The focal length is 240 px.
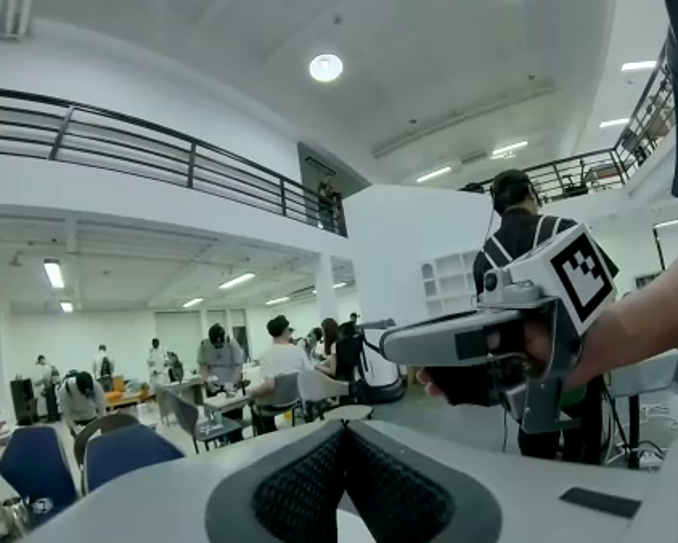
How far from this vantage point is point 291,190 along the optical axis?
477.8 cm

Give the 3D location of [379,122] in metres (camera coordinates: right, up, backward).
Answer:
(1.094, 4.096, -6.190)

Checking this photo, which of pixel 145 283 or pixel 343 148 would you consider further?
pixel 343 148

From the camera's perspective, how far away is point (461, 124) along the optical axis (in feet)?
20.439

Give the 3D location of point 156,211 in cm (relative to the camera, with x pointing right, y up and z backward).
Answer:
(-200.7, 71.6, -233.3)

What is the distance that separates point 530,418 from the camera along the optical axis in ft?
0.454

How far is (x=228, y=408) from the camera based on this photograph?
2294 mm

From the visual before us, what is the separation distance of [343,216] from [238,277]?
2815 mm

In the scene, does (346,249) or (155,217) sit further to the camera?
(346,249)

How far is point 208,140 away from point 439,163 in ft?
24.666

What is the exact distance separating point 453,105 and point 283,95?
14.313ft

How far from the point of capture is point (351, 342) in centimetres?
288.8

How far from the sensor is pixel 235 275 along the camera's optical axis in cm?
518.0

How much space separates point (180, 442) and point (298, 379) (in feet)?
9.039

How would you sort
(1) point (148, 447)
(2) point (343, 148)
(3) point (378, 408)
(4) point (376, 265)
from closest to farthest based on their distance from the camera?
(1) point (148, 447), (3) point (378, 408), (4) point (376, 265), (2) point (343, 148)

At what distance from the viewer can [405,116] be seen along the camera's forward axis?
236.78 inches

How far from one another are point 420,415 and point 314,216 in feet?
14.000

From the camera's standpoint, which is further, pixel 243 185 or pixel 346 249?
pixel 346 249

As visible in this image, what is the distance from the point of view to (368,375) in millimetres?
3255

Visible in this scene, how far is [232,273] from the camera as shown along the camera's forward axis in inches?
198.66

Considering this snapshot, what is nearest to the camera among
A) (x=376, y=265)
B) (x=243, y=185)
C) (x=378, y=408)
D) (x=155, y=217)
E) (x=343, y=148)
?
(x=155, y=217)

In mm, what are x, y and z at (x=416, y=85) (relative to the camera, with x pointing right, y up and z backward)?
(1820, 4509, -5048)

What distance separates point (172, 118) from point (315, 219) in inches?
121.17
